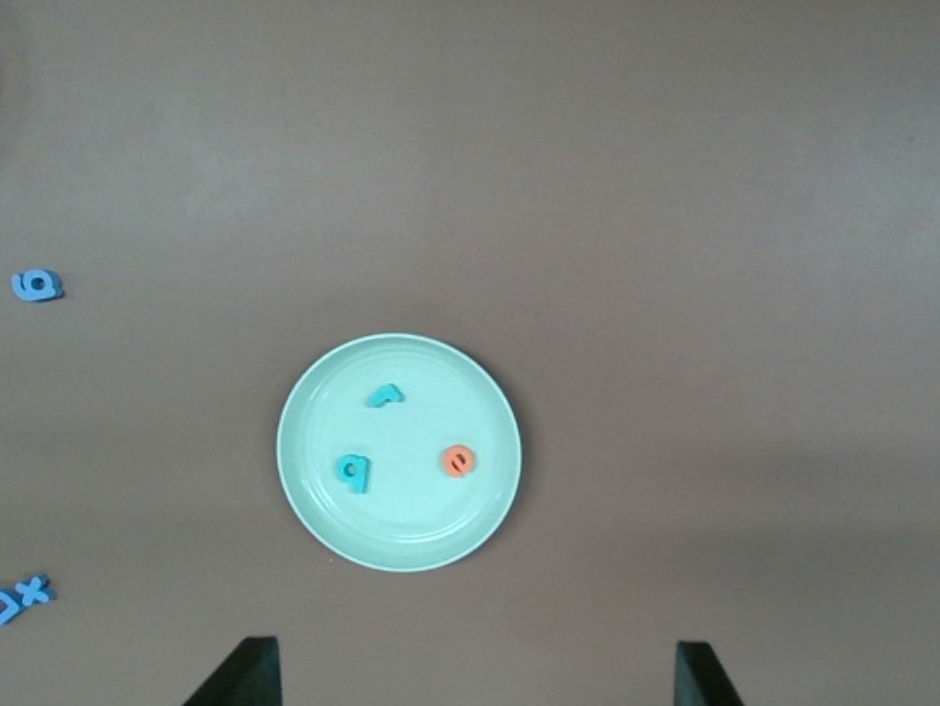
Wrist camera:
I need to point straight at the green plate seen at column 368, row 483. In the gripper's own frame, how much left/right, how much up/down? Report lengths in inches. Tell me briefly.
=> You'd move 4.8 inches to the left and 1.9 inches down.
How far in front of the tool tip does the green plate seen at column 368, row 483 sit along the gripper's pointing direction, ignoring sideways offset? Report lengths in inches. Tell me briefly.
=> 15.9 inches from the fingertips.
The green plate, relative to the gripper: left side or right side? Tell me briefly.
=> From what I can see, left.
